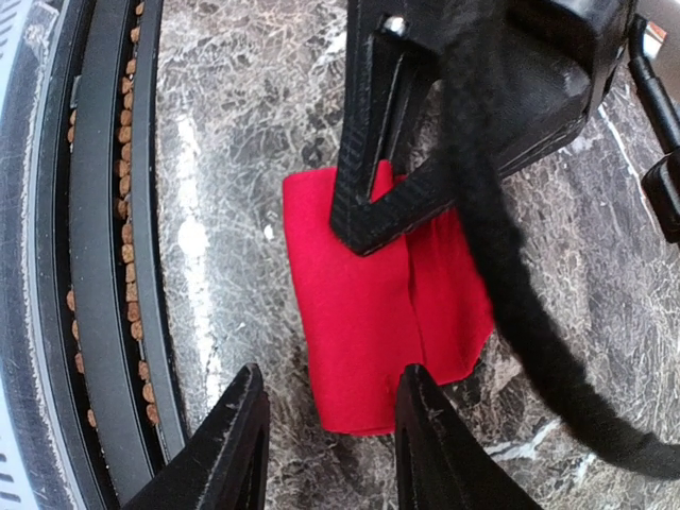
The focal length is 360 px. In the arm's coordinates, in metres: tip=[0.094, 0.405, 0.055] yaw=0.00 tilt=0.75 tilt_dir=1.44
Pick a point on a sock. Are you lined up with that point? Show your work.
Sock: pixel (372, 308)
Going straight down, the gripper lands at: (325, 368)
Offset right in the image ≈ 0.014 m
Offset up in the image ≈ 0.018 m
Image right, in the arm's axes = (cos(yaw), sin(yaw)) = (cos(0.00), sin(0.00)) = (1.000, 0.000)
Image up, in the arm's axes = (-sin(yaw), cos(yaw)) = (0.000, 1.000)
Move = offset right × image right + offset up × image up = 0.014 × (1.000, 0.000) + 0.018 × (0.000, 1.000) = (0.014, 0.018) m
Goal = tip + move = (0.094, 0.405) + (0.014, 0.018) = (0.108, 0.423) m
Distance to move = √(0.014² + 0.018²) = 0.023 m
Lined up (within 0.02 m)? 0.023 ≥ 0.02, so no
